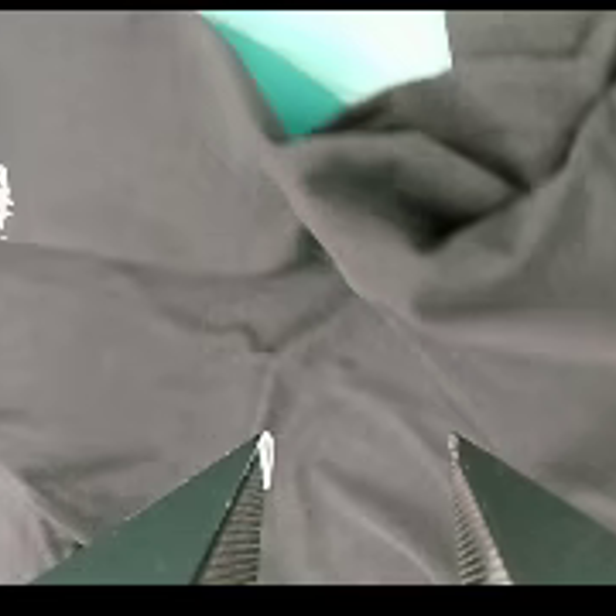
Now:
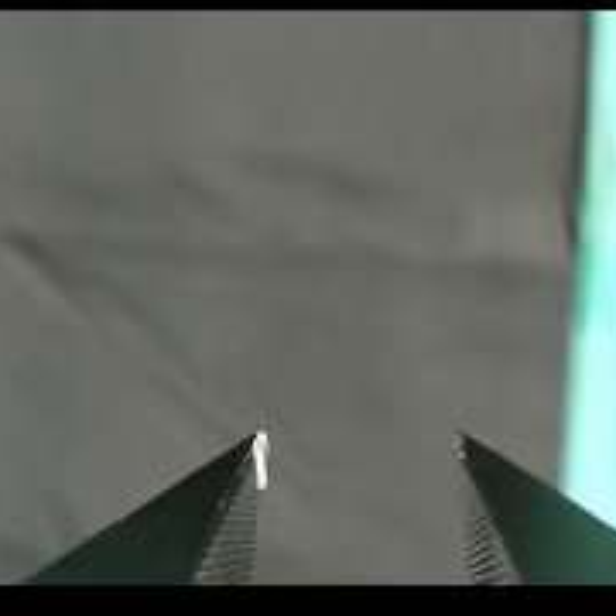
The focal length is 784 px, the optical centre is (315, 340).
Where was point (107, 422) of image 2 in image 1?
[303, 543]
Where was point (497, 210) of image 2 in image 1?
out of view
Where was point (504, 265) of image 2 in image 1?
out of view
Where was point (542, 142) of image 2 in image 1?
out of view
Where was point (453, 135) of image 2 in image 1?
out of view
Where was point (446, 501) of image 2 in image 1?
out of view
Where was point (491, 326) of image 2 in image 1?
out of view
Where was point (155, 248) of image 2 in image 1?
[406, 403]
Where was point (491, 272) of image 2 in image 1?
out of view
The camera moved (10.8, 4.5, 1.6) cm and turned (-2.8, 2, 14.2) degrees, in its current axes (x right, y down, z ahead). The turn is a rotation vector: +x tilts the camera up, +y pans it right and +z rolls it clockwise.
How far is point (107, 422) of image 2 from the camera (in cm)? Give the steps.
Match in image 1: (303, 543)
Lens distortion: small
With the camera's turn undone = (303, 543) rotated by (2.8, -2, -14.2) degrees = (321, 503)
Disparity in x = 321 − 107 = 214 px
Pixels from centre = 321 − 315 = 6 px
Depth = (focal length × move right − pixels from centre × move ahead) ÷ disparity = (784 × 10.8 − 6 × 1.6) ÷ 214 = (8467.2 − 9.6) ÷ 214 = 8457.6 ÷ 214 = 39.5 cm
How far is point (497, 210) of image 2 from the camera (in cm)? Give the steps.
Match in image 1: out of view, so can't triangulate
Depth ≈ 30.4 cm
